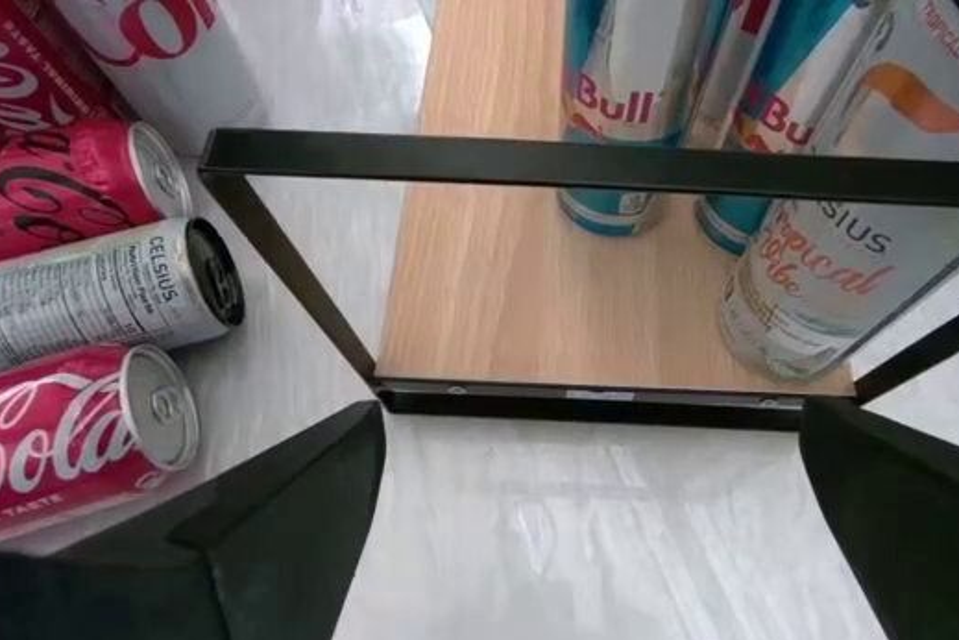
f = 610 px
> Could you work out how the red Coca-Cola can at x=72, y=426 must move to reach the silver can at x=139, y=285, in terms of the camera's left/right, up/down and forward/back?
right 0.0cm, up 5.4cm, forward 3.7cm
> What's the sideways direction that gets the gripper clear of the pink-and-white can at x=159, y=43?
right
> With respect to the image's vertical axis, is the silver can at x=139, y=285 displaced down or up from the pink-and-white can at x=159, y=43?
down
